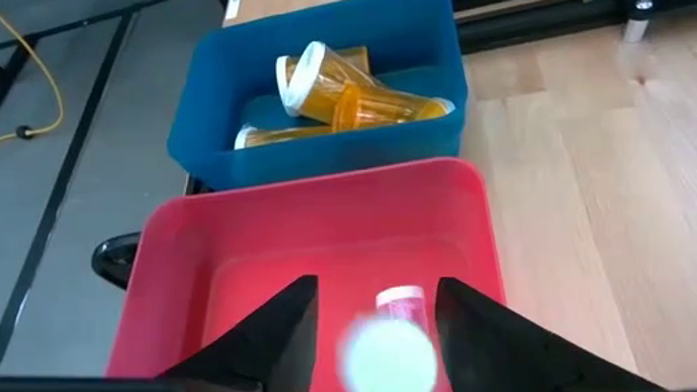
How deep is the pink bin at <175, 285> relative to the fingertips, in the gripper's pointing direction (inches)? -> 4.8
The gripper should point straight at the blue bin at <209, 125>. How far must it move in each in-plane direction (inches)? Positive means right and up. -> [-4.0, 0.6]
What's the sideways correction so the jaws line up with the pink bin at <175, 285> (inches)? Use signs: + is right. -> -4.1
How far forward, along the gripper's axis, is the blue bin at <209, 125> from the tips of the jaws (inches)? -> 8.3
